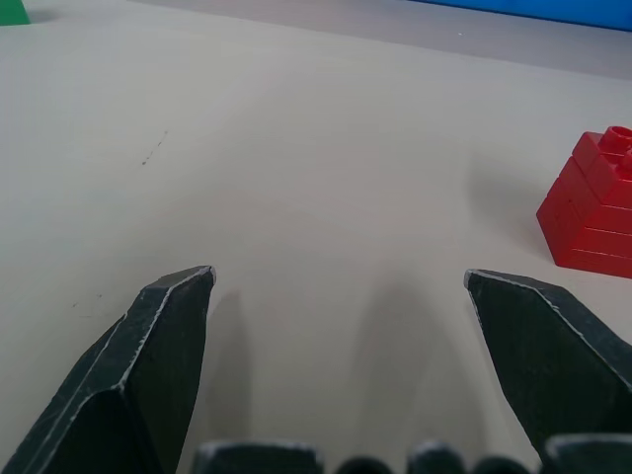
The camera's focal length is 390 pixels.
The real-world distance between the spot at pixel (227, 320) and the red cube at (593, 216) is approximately 12 cm.
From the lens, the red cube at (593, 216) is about 13 cm away.
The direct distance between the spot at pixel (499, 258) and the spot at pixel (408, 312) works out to 5 cm.
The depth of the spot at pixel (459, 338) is 11 cm.
